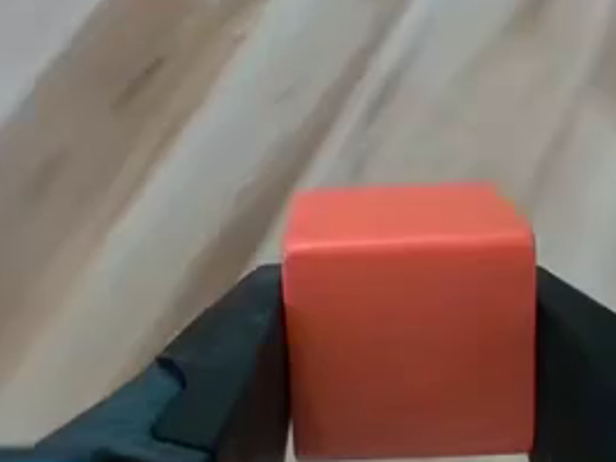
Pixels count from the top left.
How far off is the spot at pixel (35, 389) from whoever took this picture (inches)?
8.5 in or so.
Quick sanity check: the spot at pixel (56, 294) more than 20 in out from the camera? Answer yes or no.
no
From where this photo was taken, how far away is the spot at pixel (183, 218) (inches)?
9.4 in or so.
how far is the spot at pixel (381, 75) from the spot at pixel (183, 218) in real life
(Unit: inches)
About 3.8 in, straight-line.
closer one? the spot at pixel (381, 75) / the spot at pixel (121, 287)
That would be the spot at pixel (121, 287).
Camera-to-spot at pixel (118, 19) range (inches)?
It's 9.2 in away.
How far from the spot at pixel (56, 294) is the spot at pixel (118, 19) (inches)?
Just about 3.4 in.
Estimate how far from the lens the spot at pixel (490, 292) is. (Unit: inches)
Approximately 3.5 in.
